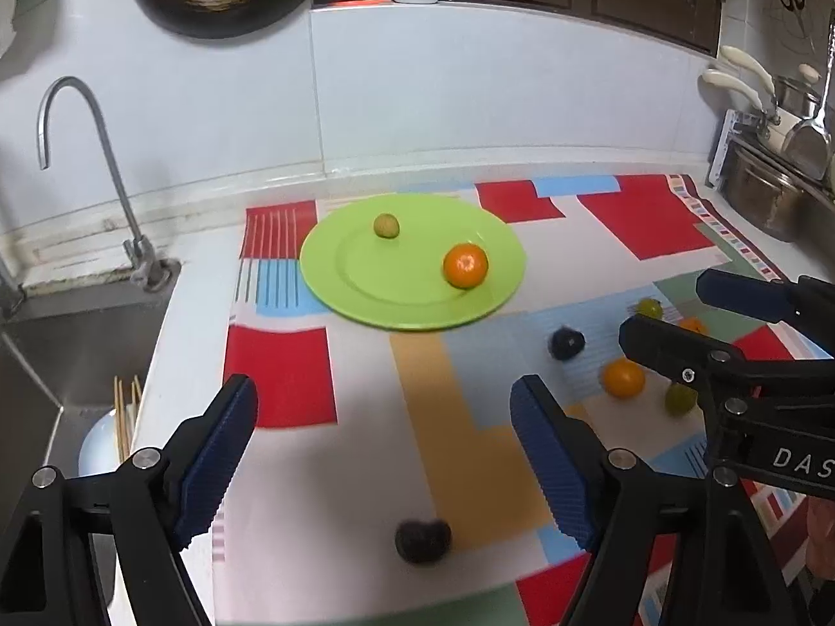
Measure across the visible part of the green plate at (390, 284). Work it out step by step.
True size ≈ 21.5 cm
Edges: (300, 262), (525, 262)
Size in pixels = 525 − 300 = 225 px
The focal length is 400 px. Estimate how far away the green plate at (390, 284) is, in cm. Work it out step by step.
Distance = focal length × true size ÷ size in pixels = 400 × 21.5 ÷ 225 = 38.2 cm
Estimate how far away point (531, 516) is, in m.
0.194
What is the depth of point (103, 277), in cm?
41.3
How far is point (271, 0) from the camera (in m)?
0.308
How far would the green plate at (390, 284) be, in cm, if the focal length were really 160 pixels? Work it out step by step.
Distance = focal length × true size ÷ size in pixels = 160 × 21.5 ÷ 225 = 15.3 cm
